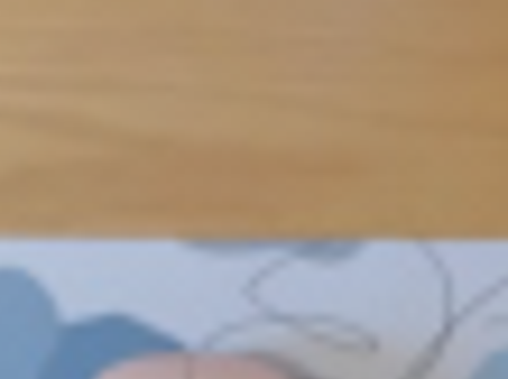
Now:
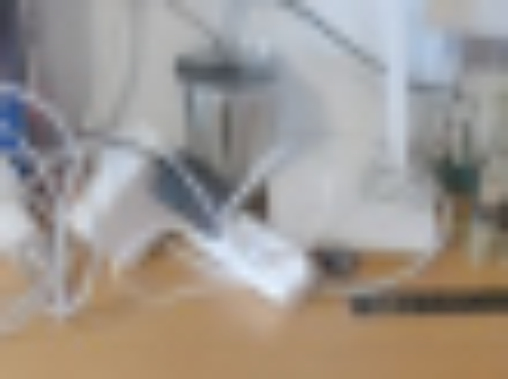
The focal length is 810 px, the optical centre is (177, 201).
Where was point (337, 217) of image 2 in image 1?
out of view
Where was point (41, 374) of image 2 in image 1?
out of view
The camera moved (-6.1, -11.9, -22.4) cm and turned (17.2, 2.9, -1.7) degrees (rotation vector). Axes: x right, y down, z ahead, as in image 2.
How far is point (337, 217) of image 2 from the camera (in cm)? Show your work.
Match in image 1: out of view, so can't triangulate
Depth ≈ 66.9 cm
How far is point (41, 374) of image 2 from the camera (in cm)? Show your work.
Match in image 1: out of view, so can't triangulate
Depth ≈ 57.0 cm
